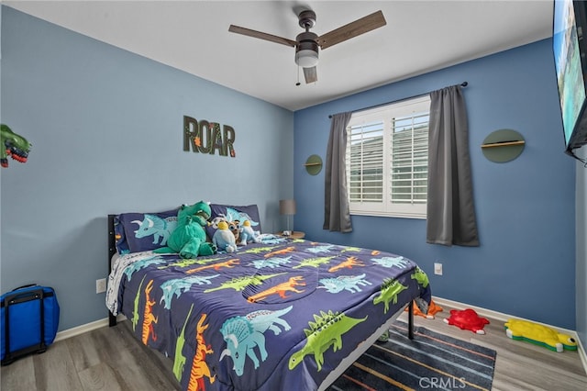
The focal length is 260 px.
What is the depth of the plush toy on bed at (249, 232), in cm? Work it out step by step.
Edge pixels: (246, 219), (246, 245)
Physical size ≈ 28.1 cm
Apparent size = 245 - 219 = 26 px
Distance = focal length × physical size / apparent size = 260 × 28.1 / 26 = 281.0 cm
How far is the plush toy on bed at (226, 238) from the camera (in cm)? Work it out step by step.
Edge pixels: (217, 221), (233, 251)
Physical size ≈ 32.8 cm
Apparent size = √((233 - 217)² + (251 - 221)²) = 34 px
Distance = focal length × physical size / apparent size = 260 × 32.8 / 34 = 250.8 cm
